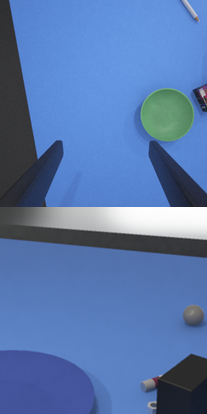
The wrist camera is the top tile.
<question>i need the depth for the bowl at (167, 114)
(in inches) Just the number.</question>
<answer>13.5</answer>
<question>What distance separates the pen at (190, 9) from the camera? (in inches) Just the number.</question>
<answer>13.4</answer>
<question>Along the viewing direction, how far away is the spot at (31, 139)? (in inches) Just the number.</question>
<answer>40.6</answer>
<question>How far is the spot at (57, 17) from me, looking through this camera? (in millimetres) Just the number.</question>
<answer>355</answer>
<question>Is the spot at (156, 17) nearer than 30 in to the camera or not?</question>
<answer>Yes.</answer>
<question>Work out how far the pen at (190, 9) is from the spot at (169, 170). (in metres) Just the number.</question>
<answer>0.403</answer>
